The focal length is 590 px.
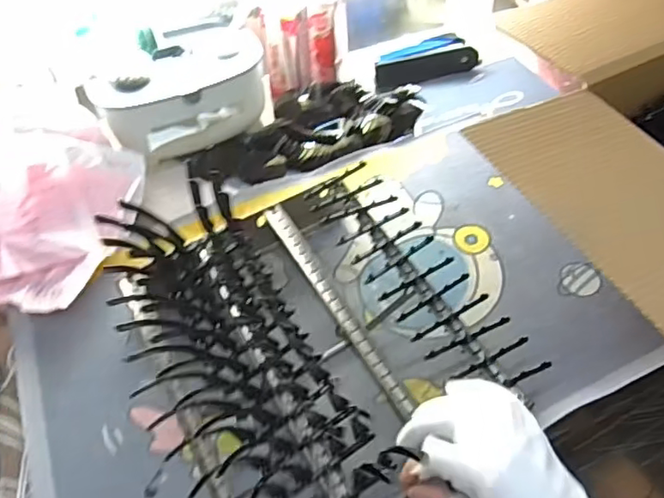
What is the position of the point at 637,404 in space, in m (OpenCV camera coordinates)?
(0.347, 0.173, 0.655)

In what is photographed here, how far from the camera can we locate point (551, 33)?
24.79 inches

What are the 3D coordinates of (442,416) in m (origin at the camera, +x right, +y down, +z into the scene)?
(0.081, 0.117, 0.424)

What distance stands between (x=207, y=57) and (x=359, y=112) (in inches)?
7.99

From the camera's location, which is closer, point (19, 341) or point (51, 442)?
point (51, 442)

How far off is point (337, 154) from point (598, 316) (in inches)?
14.30

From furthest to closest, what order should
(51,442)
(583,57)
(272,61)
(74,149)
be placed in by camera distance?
(272,61) > (74,149) > (583,57) > (51,442)

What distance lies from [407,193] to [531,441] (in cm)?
35.5

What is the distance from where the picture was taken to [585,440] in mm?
682

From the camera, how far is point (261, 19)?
2.537 feet

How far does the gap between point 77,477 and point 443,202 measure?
445 millimetres

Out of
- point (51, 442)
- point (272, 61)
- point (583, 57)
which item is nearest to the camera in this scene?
point (51, 442)

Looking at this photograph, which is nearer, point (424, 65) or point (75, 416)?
point (75, 416)

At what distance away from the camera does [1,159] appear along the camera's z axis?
2.123 ft

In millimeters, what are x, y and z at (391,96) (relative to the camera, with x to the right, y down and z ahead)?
(82, -203, 764)

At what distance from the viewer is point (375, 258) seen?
2.043 feet

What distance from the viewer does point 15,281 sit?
0.611 meters

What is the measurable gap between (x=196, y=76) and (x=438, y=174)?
12.38 inches

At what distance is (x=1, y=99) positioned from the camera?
2.266 feet

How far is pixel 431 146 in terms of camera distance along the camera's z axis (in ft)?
2.442

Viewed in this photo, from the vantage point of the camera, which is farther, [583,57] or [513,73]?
[513,73]

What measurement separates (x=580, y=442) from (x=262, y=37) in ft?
2.111

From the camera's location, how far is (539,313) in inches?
22.77
